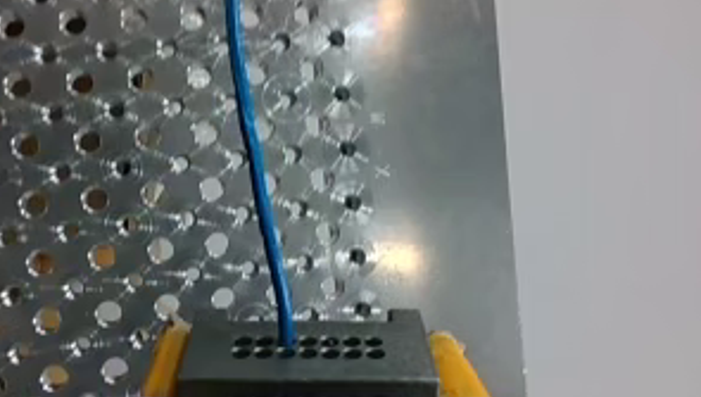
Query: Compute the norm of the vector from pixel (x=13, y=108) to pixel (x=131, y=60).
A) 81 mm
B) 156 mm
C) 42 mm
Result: C
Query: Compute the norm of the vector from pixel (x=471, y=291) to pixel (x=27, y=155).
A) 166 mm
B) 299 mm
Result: A
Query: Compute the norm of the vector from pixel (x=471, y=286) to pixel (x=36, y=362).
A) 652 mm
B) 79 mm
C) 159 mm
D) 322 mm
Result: C
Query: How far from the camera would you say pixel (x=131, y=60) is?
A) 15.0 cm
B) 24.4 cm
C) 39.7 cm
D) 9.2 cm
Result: B
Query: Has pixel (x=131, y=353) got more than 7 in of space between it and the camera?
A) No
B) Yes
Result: B
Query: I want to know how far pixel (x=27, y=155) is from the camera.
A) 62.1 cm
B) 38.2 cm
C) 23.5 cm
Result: C
